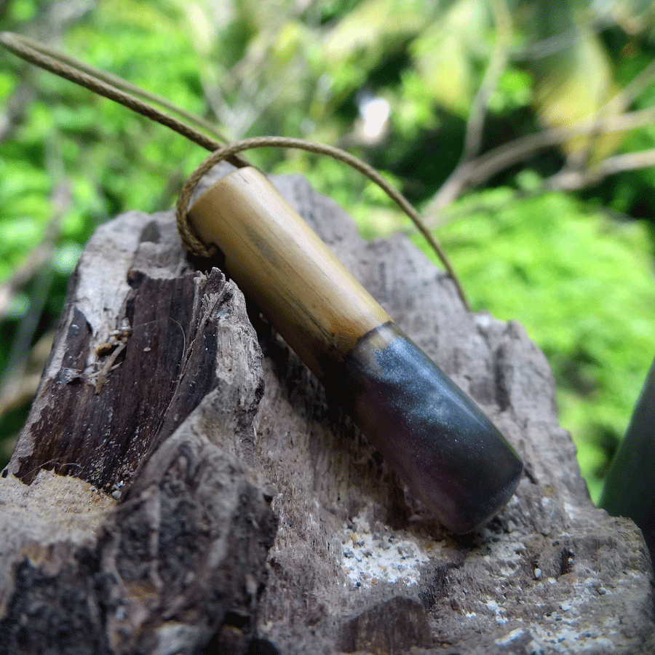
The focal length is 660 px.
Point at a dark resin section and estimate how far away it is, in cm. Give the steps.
Location: (427, 429)
Edge pixels: (356, 346), (497, 511)
Size in pixels = √((497 - 356)² + (511 - 346)²) = 217 px
Physical size ≈ 2.6 cm
Depth = focal length × physical size / size in pixels = 660 × 2.6 / 217 = 7.9 cm
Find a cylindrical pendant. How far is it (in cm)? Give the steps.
Location: (360, 354)
Edge pixels: (215, 185), (497, 508)
Size in pixels = √((497 - 215)² + (508 - 185)²) = 429 px
Physical size ≈ 5.2 cm
Depth = focal length × physical size / size in pixels = 660 × 5.2 / 429 = 8.0 cm
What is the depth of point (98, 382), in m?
0.084
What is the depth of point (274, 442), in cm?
8.3
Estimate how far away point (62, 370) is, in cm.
8.4
